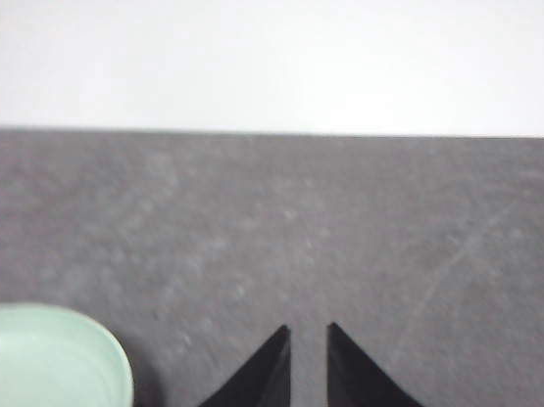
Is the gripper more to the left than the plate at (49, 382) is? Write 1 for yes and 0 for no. 0
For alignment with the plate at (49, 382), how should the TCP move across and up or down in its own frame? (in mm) 163 millimeters left / 116 millimeters down.
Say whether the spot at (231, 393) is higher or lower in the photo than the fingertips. Lower.
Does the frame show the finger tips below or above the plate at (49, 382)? Above.
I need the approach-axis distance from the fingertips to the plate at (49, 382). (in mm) 123 millimeters.
